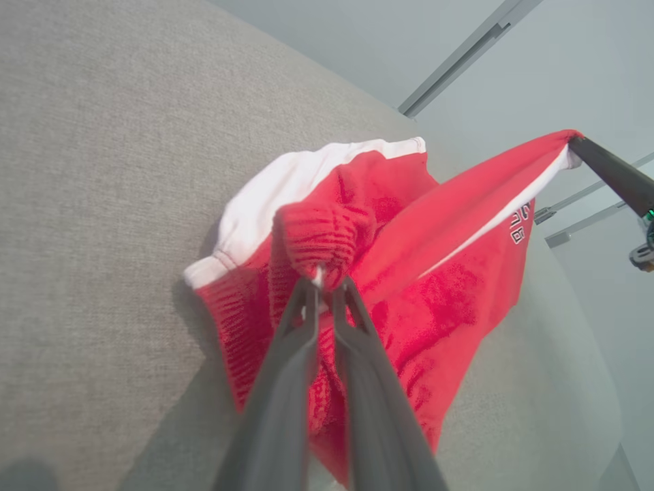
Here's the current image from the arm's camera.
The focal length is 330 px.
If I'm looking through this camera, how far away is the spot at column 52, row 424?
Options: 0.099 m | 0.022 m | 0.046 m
0.099 m
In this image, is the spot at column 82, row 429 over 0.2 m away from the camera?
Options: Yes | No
No
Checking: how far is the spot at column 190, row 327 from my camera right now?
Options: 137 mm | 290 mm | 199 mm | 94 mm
137 mm
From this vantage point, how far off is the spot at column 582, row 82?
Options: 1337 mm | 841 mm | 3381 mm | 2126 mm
841 mm
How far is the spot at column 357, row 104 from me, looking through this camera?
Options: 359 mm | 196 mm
359 mm
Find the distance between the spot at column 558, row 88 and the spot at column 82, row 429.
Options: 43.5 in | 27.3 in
43.5 in
